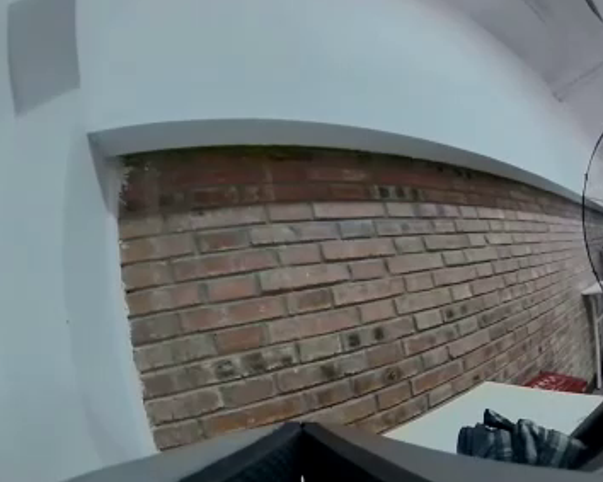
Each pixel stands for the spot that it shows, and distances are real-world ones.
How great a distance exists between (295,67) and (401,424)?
3.317 ft

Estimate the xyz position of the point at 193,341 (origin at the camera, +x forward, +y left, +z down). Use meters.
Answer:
(0.496, 0.235, 0.208)

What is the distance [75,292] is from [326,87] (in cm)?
71.2

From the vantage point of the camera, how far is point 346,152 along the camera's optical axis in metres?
0.812

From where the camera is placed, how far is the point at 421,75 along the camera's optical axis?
0.874 m

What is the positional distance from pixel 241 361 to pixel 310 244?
336 mm

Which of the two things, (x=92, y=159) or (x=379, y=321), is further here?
(x=379, y=321)

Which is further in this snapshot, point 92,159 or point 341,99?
point 341,99

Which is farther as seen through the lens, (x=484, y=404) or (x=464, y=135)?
(x=464, y=135)

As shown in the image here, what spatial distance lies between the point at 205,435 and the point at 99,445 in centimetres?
25.1

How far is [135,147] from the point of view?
526 mm

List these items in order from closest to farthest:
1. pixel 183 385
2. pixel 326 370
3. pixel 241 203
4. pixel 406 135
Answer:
pixel 183 385 < pixel 326 370 < pixel 241 203 < pixel 406 135

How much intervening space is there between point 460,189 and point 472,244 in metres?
0.232

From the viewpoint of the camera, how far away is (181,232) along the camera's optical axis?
57.2 cm

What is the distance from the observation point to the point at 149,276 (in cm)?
51.5

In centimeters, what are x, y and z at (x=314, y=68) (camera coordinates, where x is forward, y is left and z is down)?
(66.9, -3.4, -47.3)

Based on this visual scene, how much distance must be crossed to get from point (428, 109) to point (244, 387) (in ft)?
3.247

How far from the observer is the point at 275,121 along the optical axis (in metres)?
0.580

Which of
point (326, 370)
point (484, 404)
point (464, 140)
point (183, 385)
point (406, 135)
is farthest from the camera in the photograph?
point (464, 140)

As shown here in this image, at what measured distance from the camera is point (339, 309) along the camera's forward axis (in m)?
0.627

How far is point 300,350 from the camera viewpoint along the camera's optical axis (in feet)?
1.837

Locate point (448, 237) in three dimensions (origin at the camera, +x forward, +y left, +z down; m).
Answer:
(0.851, -0.520, -0.029)

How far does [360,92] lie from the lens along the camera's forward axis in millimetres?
698
